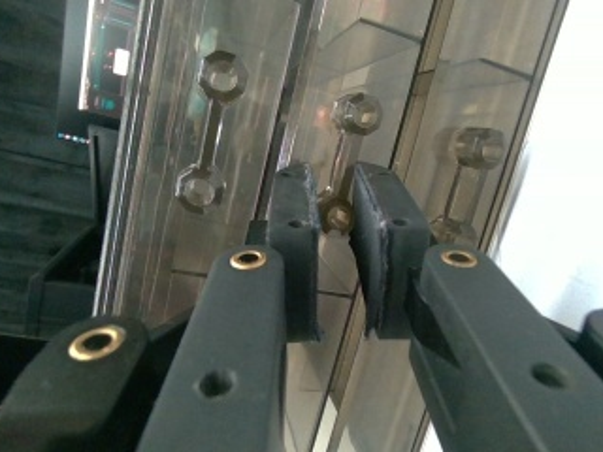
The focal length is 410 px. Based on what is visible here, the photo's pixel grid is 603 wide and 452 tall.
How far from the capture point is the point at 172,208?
0.099 metres

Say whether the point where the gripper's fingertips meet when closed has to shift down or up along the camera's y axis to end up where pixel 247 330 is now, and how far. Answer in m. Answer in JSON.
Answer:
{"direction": "down", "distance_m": 0.020}

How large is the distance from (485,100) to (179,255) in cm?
9.0

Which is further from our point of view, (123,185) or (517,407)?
(123,185)

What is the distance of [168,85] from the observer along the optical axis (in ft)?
0.303

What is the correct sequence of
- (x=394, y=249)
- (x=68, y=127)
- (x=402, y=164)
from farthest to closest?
(x=68, y=127), (x=402, y=164), (x=394, y=249)

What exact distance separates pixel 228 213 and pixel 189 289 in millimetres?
20

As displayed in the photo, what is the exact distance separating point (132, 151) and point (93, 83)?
64.81 inches

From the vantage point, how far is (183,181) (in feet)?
0.316

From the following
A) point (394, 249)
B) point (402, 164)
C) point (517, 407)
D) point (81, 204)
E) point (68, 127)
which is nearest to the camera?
point (517, 407)

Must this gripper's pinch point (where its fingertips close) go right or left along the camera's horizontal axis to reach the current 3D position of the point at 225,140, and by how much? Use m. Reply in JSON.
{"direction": "left", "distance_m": 0.025}

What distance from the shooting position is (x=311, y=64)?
9.8cm

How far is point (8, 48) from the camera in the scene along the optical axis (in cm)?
189.0

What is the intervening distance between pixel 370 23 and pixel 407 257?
0.189 feet

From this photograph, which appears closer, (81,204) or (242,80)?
(242,80)

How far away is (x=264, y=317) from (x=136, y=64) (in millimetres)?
64

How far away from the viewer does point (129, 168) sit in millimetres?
94

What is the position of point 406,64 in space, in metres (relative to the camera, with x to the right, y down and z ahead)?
(0.026, -0.041, 0.102)

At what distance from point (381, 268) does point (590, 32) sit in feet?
0.273

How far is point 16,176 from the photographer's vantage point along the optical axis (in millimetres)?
1985

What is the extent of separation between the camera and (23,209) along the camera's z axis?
202.0 centimetres

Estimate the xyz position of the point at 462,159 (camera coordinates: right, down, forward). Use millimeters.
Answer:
(43, -18, 108)

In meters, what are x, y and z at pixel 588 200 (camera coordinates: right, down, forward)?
(0.068, -0.006, 0.094)

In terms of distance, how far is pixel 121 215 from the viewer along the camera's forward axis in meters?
0.097

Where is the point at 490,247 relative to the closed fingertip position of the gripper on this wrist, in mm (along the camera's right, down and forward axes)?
(48, 11, 10)

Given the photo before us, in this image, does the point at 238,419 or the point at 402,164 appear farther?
the point at 402,164

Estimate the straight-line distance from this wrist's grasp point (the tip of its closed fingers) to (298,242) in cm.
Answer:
2.8
